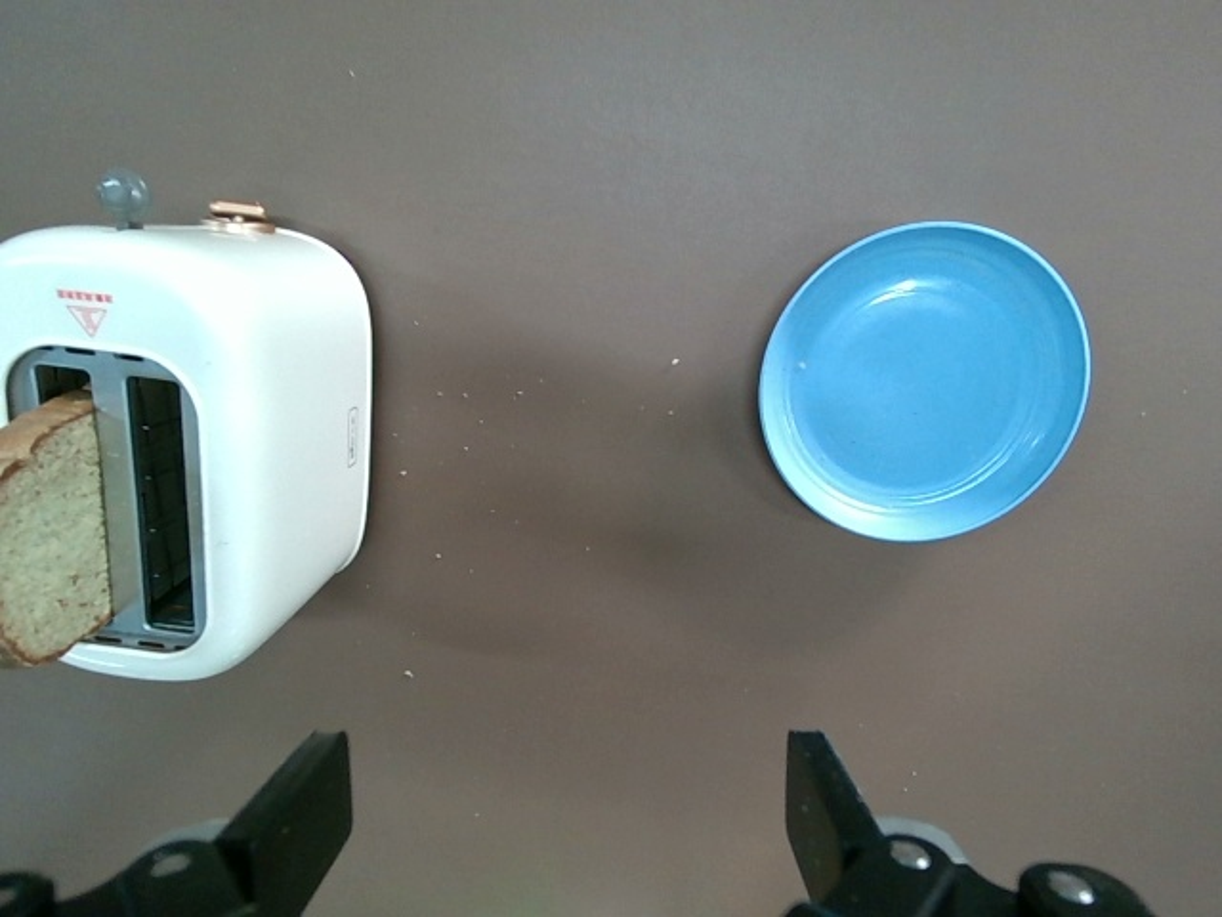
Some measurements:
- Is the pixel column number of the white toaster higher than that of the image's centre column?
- no
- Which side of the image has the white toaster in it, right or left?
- left
